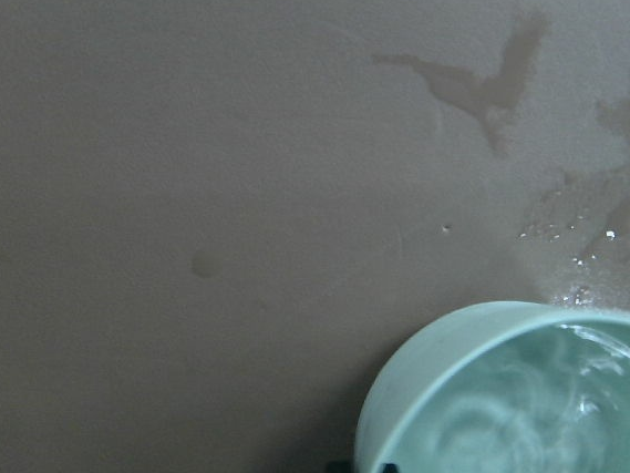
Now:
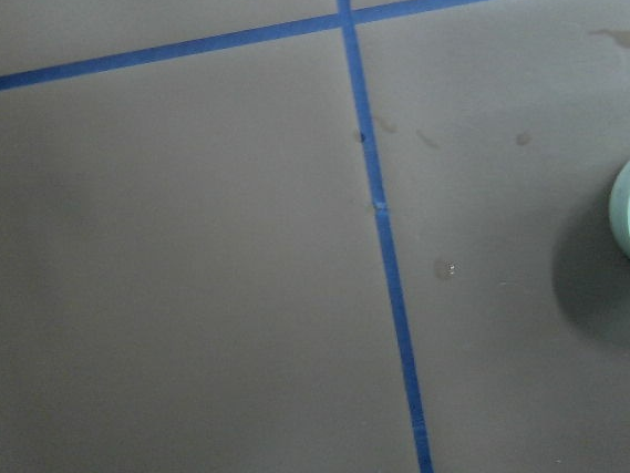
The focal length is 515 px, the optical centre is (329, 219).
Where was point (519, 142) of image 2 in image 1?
[197, 268]
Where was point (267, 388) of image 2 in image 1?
out of view
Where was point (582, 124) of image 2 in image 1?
[336, 247]
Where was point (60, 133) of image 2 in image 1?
out of view
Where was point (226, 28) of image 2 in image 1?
out of view
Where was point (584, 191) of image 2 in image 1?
[321, 380]
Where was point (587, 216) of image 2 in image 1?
[321, 429]
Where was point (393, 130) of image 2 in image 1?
out of view
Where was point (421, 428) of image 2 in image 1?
out of view
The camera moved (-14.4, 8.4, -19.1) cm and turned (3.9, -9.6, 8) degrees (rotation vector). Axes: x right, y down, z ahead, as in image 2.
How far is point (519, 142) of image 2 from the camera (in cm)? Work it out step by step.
Same point in image 1: (197, 268)
Lens distortion: small
Corrected for the turn = (197, 268) rotated by (-3.9, 9.6, -8) degrees = (295, 314)
Parallax in x = 295 - 519 = -224 px
Pixels from centre = 295 - 329 = -34 px
Depth = (focal length · move right - pixels from centre · move ahead) / parallax = (515 · (-14.4) - (-34) · (-19.1)) / (-224) = (-7416 - 649.4) / (-224) = -8065.4 / (-224) = 36.0 cm
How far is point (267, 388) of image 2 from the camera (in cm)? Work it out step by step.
Same point in image 1: out of view, so can't triangulate
Estimated depth ≈ 37.0 cm
